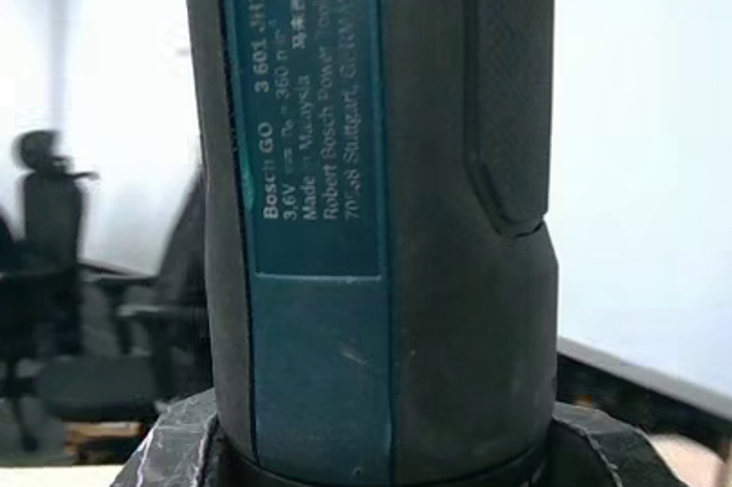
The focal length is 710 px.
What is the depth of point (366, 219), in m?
0.063
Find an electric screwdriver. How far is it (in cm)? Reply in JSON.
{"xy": [374, 38], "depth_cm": 5.9}
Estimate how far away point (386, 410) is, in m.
0.068
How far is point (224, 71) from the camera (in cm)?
6.3
